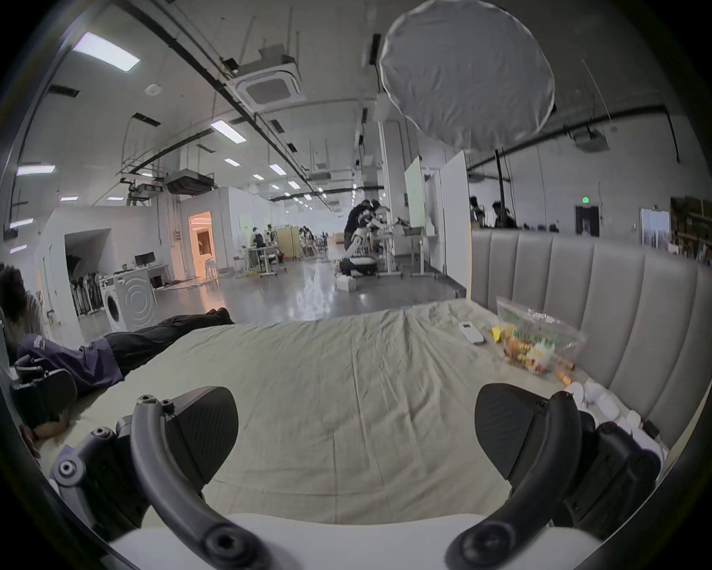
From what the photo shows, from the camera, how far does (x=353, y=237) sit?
4.042 metres

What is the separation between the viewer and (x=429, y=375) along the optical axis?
0.514 metres

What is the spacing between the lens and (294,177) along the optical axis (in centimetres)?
693.8

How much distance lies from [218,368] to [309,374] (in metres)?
0.336

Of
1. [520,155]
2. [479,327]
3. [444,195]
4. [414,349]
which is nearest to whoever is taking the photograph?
[414,349]

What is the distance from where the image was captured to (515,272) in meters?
0.639

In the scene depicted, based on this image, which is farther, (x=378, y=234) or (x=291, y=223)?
(x=291, y=223)

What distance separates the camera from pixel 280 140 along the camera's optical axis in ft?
19.945

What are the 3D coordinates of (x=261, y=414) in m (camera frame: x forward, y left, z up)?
(0.414, 0.223, -0.303)

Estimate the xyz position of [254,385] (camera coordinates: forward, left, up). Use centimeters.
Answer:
(51.9, 28.6, -28.3)

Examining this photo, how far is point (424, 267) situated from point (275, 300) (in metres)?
2.932

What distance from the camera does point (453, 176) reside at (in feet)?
8.203

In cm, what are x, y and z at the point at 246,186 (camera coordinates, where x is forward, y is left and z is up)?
(665.6, 401.7, 357.5)

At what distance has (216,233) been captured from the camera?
19.909 ft

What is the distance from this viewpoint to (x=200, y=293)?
13.764 feet

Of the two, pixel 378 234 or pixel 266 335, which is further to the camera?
pixel 378 234

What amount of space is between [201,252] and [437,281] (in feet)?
24.422

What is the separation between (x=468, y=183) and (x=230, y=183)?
761.0cm

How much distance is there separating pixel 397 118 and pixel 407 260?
4191mm

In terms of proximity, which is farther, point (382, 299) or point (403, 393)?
point (382, 299)

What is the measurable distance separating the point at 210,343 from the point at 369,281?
3076mm

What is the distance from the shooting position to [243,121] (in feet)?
10.960

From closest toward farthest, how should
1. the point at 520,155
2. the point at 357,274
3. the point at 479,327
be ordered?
the point at 479,327 → the point at 357,274 → the point at 520,155
